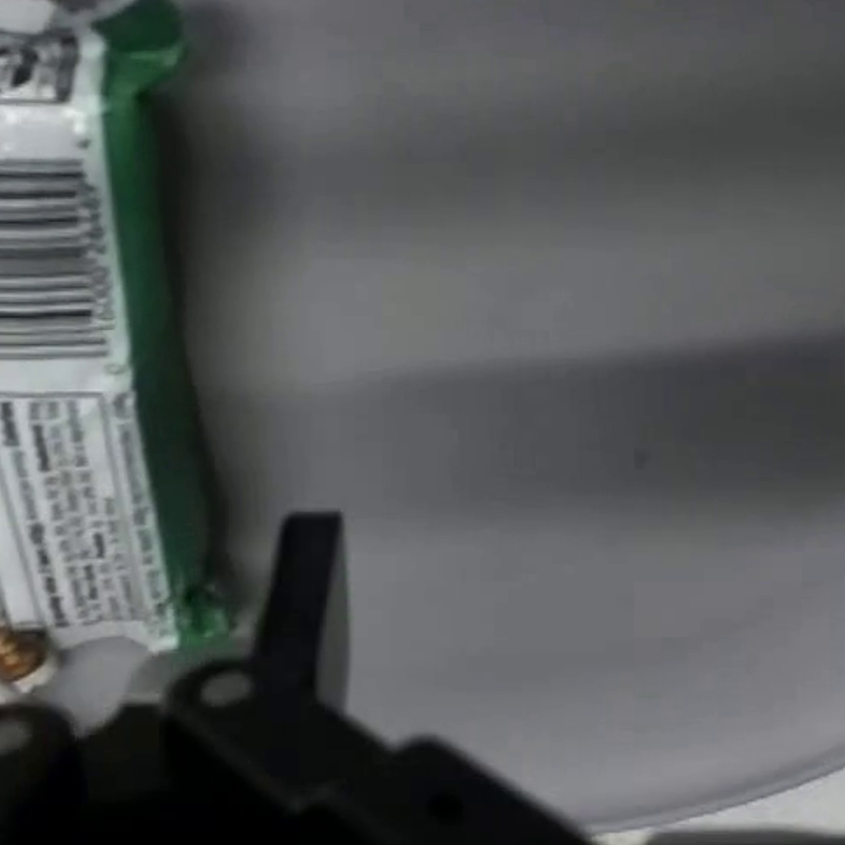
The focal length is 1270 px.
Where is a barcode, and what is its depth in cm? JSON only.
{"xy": [7, 215], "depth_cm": 18.6}
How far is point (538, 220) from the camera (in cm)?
21.8
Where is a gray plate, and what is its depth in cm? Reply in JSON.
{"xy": [776, 133], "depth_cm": 21.2}
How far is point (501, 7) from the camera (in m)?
0.20
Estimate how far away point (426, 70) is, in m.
0.20
